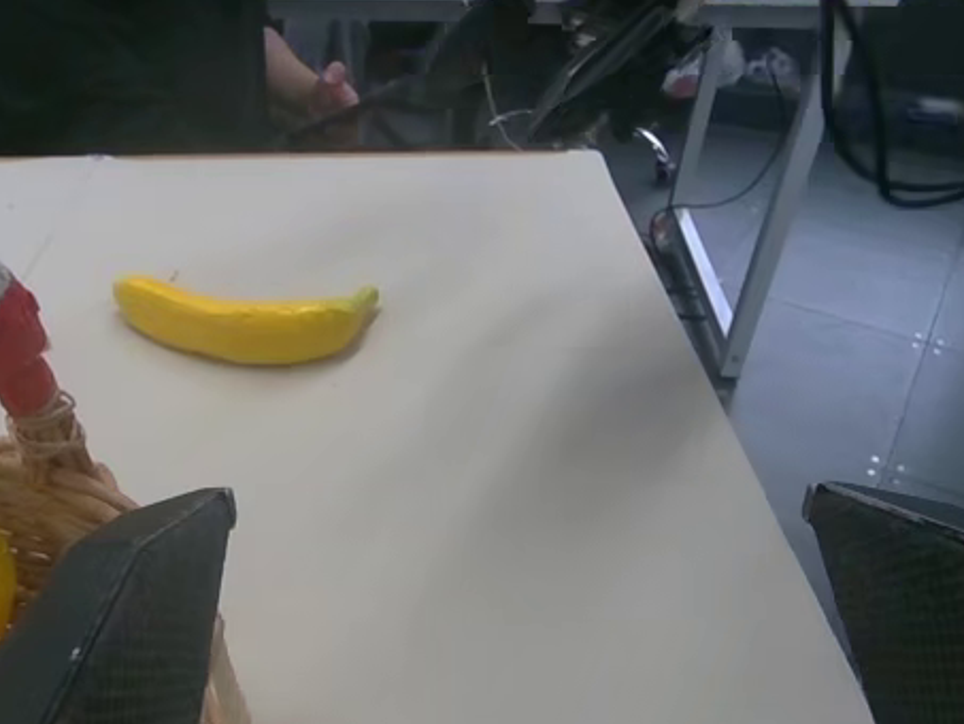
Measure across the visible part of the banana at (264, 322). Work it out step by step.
True span ≈ 13.9 cm
Endpoints: (125, 315), (363, 328)
Span in pixels = √((363 − 125)² + (328 − 315)²) = 238 px
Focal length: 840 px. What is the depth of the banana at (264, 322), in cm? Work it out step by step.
Distance = focal length × true span ÷ span in pixels = 840 × 13.9 ÷ 238 = 49.1 cm
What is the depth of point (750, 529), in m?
0.366
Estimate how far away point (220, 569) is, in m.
0.098
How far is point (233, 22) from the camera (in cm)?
96.1
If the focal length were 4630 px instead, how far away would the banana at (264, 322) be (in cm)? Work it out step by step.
Distance = focal length × true span ÷ span in pixels = 4630 × 13.9 ÷ 238 = 270.4 cm
